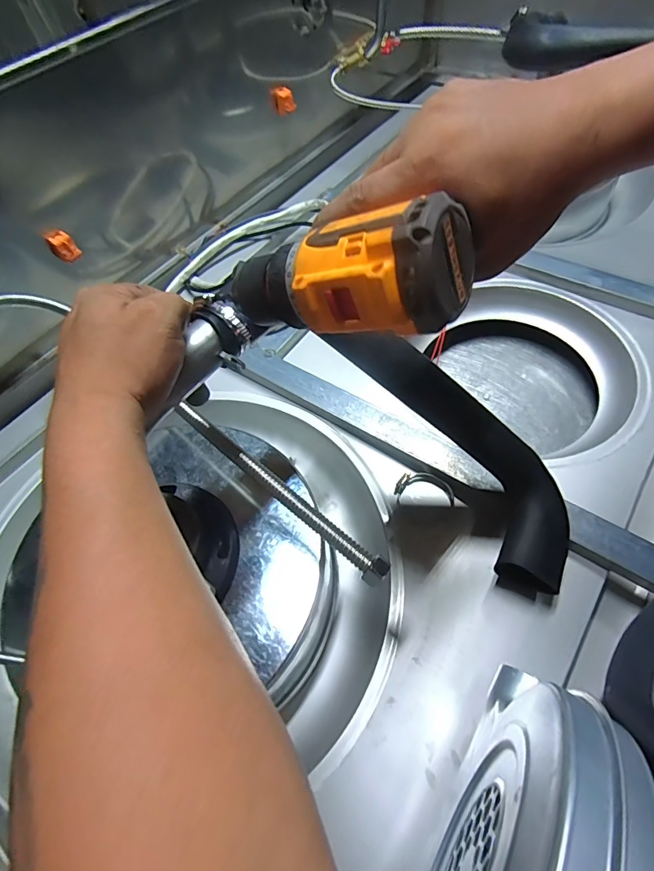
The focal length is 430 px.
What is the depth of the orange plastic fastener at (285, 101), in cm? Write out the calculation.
Edges: (277, 86), (287, 115)
True span ≈ 5.2 cm
Apparent span = √((287 − 277)² + (115 − 86)²) = 31 px
Depth = focal length × true span / apparent span = 430 × 5.2 / 31 = 72.1 cm
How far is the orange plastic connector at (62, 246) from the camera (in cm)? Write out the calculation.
Edges: (51, 230), (74, 262)
True span ≈ 5.0 cm
Apparent span = √((74 − 51)² + (262 − 230)²) = 39 px
Depth = focal length × true span / apparent span = 430 × 5.0 / 39 = 55.1 cm
